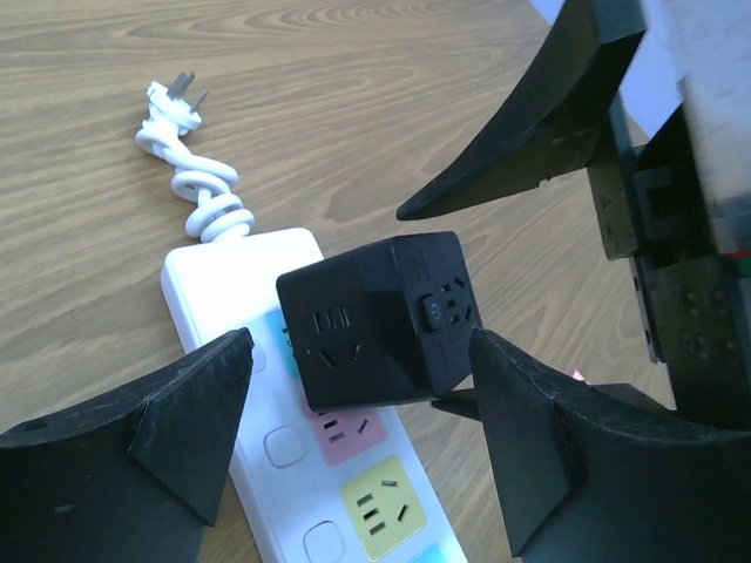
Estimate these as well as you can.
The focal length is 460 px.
What's the horizontal offset of the black cube plug adapter from the tool tip in this view, in millimeters? Answer in JSON. Use signs: + is left. -> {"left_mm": -7}
Should the jaws be shifted right to match up with the white power strip? Answer in JSON. -> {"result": false}
How far ahead along the tool axis is the black cube plug adapter from the TCP, in millimeters? Answer in JSON. -> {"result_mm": 14}
